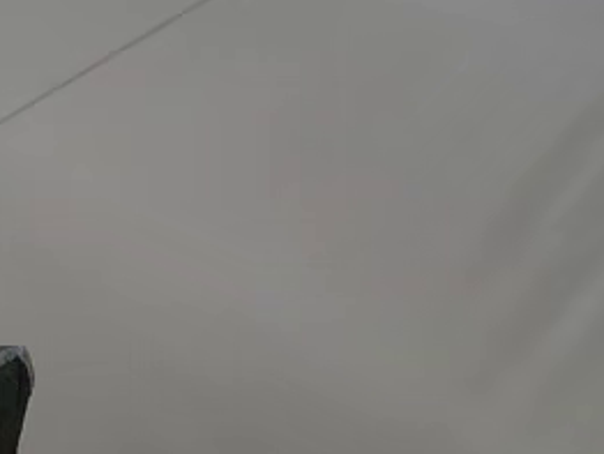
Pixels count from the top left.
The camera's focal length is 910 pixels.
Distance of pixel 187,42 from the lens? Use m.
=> 0.330
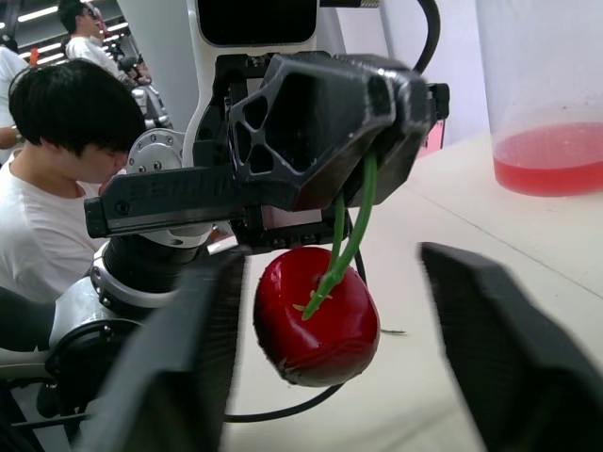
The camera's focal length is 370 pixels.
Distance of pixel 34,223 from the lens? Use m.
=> 0.756
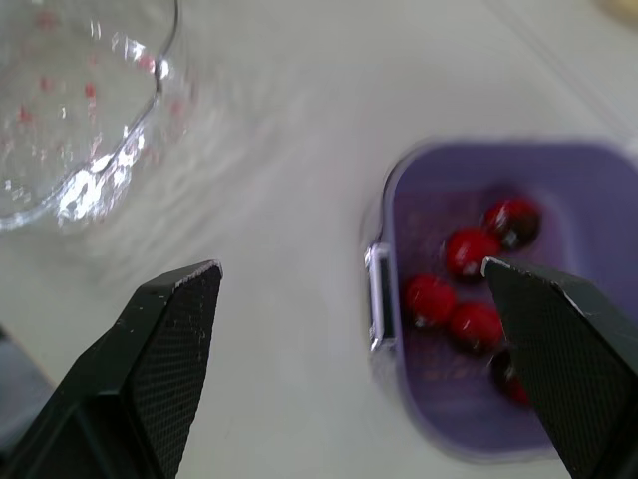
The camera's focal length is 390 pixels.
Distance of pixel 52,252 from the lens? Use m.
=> 0.227
